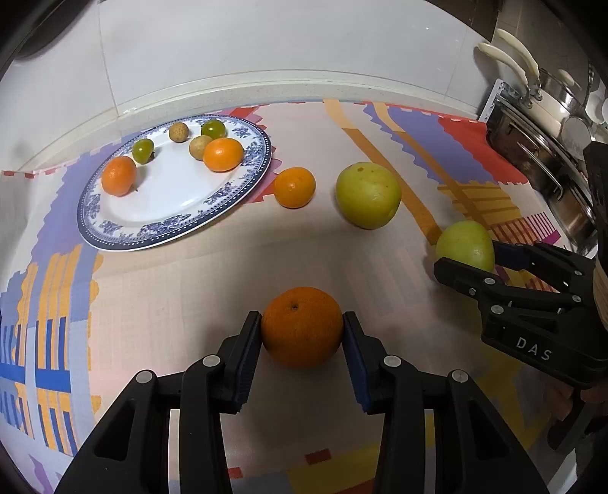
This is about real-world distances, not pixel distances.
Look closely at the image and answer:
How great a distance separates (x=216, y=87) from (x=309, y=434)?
379mm

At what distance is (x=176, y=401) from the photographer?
62 millimetres

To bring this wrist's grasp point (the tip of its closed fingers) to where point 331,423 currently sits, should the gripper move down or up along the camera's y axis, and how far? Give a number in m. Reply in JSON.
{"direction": "down", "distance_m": 0.055}

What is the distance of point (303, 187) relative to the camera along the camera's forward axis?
6.53 inches

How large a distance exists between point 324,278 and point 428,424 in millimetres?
120

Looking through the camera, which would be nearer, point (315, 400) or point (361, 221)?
point (315, 400)

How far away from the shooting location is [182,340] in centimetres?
12.0

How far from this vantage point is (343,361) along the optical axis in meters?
0.12

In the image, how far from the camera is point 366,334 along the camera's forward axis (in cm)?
13.3

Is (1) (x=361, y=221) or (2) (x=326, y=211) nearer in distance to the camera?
(1) (x=361, y=221)

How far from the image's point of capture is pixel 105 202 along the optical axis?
0.17 metres

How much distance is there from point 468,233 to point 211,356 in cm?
16.4

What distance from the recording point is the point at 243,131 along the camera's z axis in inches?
9.00

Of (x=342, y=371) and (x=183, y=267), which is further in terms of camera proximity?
(x=183, y=267)

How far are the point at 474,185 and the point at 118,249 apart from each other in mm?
395

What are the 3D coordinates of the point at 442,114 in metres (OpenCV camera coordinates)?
(0.288, -0.291, 0.343)

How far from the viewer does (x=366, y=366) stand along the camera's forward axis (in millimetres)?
75

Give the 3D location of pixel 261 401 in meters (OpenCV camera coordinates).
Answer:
(-0.021, 0.077, 0.107)

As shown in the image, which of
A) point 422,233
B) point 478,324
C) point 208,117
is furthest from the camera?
point 208,117

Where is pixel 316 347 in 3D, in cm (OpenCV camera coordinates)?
(0.7, 3.9, 9.6)

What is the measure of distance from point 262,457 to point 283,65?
1.336 feet

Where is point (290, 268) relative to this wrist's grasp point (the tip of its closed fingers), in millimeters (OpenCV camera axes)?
(-7, -28, 22)

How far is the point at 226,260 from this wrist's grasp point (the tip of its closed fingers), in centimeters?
6.4

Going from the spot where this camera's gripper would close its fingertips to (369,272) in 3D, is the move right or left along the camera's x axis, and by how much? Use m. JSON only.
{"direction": "right", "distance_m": 0.047}

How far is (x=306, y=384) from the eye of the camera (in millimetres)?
115

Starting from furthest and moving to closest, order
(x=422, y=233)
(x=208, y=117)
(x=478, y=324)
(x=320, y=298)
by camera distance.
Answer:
(x=208, y=117) → (x=422, y=233) → (x=478, y=324) → (x=320, y=298)

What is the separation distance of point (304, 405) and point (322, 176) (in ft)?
0.61
